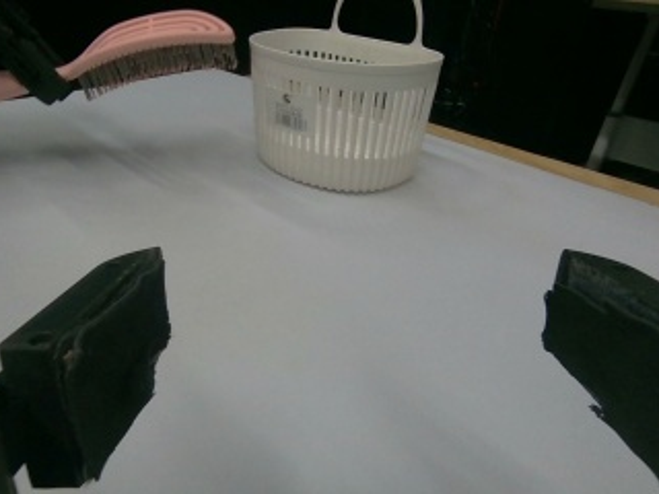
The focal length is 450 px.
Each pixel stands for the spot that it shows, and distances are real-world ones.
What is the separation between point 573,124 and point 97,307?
181.6 cm

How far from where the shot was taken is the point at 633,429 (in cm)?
7.4

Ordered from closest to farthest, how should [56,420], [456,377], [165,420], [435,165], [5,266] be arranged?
[56,420], [165,420], [456,377], [5,266], [435,165]

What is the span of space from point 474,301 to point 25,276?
258 millimetres

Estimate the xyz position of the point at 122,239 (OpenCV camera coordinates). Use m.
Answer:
(-0.135, -0.005, 0.287)

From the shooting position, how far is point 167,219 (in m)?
0.31

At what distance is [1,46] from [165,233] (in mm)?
169

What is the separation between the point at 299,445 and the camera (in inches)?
6.97

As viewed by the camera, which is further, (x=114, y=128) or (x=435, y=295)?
(x=114, y=128)

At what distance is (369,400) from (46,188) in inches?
11.70

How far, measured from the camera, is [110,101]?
0.52 metres

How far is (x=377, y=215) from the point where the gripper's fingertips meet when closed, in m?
0.23

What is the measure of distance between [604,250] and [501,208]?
0.251 ft

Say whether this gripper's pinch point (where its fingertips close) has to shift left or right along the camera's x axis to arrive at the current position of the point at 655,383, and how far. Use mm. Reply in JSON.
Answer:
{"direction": "right", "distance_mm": 45}

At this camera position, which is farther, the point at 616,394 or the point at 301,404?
the point at 301,404

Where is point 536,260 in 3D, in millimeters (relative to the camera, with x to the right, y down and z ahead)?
(137, 9, 302)

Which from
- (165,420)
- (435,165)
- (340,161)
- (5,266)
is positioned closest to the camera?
(165,420)

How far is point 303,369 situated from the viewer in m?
0.21

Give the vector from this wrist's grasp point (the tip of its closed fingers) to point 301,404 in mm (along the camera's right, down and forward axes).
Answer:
(-16, 62, 80)

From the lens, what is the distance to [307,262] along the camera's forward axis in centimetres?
28.1

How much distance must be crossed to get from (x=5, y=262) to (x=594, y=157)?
175.4 centimetres

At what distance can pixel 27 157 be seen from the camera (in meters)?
0.38

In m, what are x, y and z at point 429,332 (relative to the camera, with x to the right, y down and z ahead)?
(0.052, 0.045, 0.236)

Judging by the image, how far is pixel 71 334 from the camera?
0.06 meters

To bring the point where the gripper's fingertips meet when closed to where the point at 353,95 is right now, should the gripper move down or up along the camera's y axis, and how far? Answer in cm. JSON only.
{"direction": "up", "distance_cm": 11.2}

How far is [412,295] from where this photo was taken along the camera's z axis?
261mm

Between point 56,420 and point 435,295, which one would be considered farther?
point 435,295
